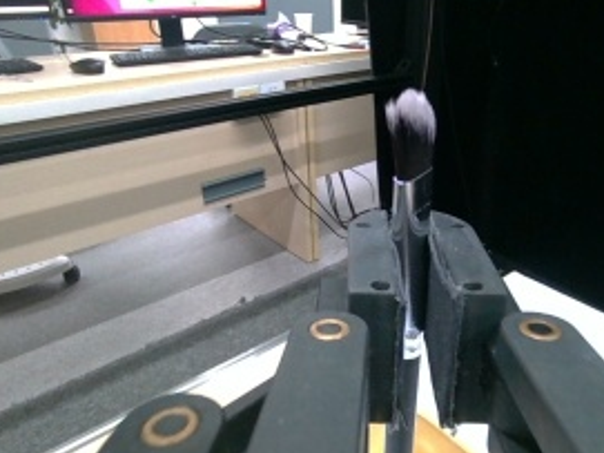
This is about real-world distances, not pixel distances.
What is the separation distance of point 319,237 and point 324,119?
0.481 meters

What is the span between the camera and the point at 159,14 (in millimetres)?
1551

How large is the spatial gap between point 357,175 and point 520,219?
739 mm

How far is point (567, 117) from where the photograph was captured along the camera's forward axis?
3.875ft

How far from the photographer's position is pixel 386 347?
0.080 meters

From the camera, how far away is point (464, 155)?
57.77 inches

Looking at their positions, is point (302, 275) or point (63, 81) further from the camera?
point (302, 275)

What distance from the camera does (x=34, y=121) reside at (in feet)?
3.632

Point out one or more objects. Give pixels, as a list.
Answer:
- makeup brush (408, 137)

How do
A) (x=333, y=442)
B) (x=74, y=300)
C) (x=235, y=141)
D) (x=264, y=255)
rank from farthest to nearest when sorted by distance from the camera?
(x=264, y=255)
(x=74, y=300)
(x=235, y=141)
(x=333, y=442)

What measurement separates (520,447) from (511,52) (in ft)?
4.665

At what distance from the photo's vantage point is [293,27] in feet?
5.598

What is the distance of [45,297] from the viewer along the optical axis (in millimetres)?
1754

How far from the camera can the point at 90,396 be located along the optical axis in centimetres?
132.4

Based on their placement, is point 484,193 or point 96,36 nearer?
point 484,193

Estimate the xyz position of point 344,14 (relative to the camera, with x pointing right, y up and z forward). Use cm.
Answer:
(19.9, 98.4, 223.3)

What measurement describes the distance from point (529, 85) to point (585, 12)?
0.226m

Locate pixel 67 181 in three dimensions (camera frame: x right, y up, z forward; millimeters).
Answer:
(-577, 111, 1272)
